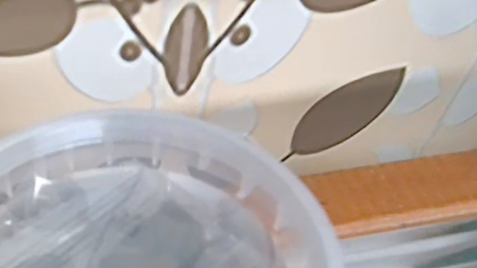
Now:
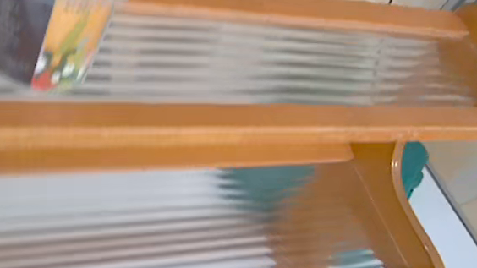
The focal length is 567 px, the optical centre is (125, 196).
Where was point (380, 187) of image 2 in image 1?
out of view
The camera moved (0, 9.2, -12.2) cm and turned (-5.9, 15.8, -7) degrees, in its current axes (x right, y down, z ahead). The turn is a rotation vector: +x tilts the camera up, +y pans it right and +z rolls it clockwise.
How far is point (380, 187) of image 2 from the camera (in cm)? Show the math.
Same point in image 1: out of view, so can't triangulate
Depth ≈ 48.4 cm
